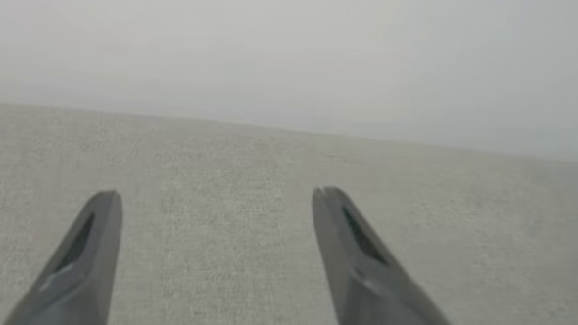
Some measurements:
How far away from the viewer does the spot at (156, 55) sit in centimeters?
Depth: 54.8 cm.

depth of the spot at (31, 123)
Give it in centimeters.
Close to 36.4 cm.

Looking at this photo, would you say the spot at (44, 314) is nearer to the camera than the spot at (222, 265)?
yes

